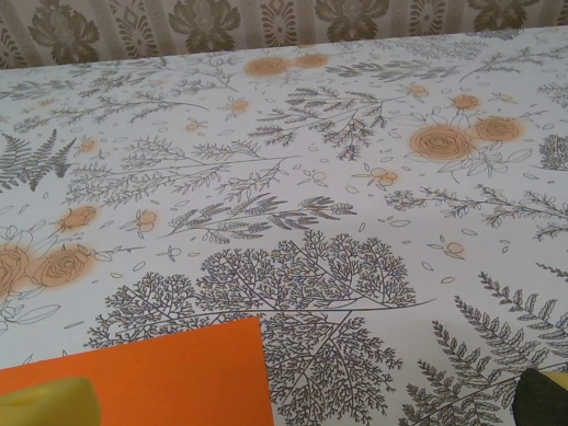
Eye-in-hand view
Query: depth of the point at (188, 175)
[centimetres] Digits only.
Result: 28.6
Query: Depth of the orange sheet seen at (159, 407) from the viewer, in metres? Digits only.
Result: 0.174
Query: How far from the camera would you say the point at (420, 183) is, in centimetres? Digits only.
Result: 25.4
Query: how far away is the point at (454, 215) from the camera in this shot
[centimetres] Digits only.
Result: 23.3
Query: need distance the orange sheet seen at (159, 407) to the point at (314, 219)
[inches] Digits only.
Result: 4.9
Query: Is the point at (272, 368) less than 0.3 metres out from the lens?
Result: Yep.
